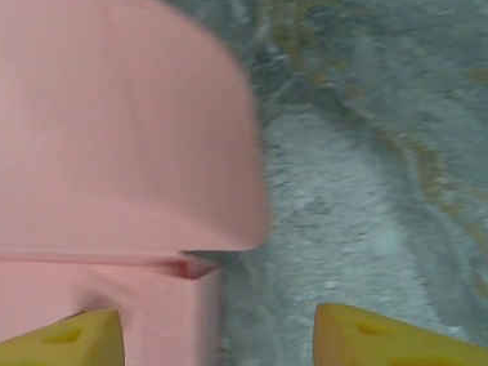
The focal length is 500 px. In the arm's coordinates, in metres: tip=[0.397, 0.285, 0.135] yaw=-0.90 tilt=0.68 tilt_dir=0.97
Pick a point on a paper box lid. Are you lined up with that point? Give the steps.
Paper box lid: pixel (17, 102)
Where the gripper would land if lowered straight down: (283, 284)
Gap right in the picture ≈ -0.063 m
Gap up in the picture ≈ 0.056 m
Picture right, in the arm's axes = (cos(yaw), sin(yaw)) = (cos(-0.90), sin(-0.90)) = (0.622, -0.783)
Picture up, in the arm's axes = (-sin(yaw), cos(yaw)) = (0.783, 0.622)
Move = gap right * picture right + gap up * picture up = -0.063 * (0.622, -0.783) + 0.056 * (0.783, 0.622) = (0.005, 0.084) m
Target = tip + move = (0.397, 0.285) + (0.005, 0.084) = (0.402, 0.369) m
Distance to move = sqrt(0.005^2 + 0.084^2) = 0.084 m
Lined up (within 0.02 m)? 0.084 >= 0.02, so no
